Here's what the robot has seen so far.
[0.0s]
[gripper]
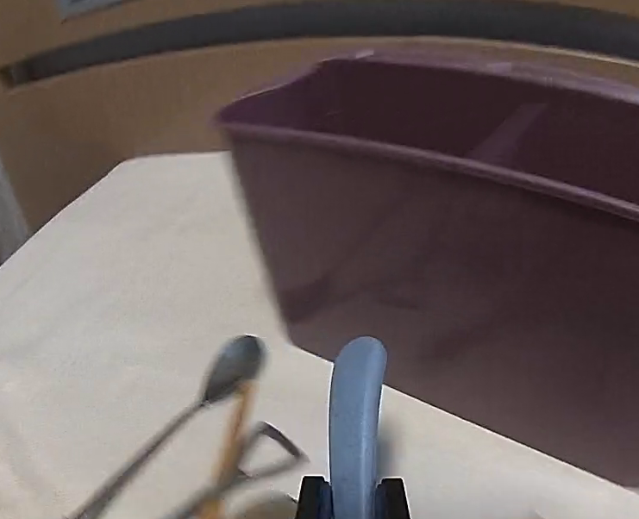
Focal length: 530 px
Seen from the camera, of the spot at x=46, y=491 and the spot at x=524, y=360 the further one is the spot at x=46, y=491.
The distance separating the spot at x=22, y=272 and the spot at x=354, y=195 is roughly 28.5 centimeters.
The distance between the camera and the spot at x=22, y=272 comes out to 33.7 centimeters.
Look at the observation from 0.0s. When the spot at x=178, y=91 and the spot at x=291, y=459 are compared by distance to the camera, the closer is the spot at x=291, y=459.
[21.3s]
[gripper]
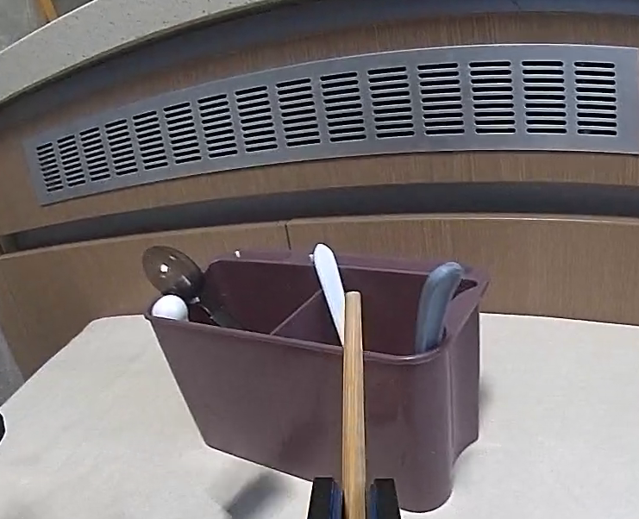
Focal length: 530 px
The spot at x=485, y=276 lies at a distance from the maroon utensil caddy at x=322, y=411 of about 10.9 centimeters.
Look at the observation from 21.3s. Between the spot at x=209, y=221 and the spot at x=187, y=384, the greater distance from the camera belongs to the spot at x=209, y=221.
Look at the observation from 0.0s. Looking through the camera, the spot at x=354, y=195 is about 15.7 centimeters away.
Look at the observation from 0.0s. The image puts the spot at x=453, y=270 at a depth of 15.0 centimeters.
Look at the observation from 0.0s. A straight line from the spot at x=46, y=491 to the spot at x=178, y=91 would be 31.8 centimeters long.
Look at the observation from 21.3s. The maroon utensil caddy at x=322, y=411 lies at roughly 25.5 centimeters from the camera.
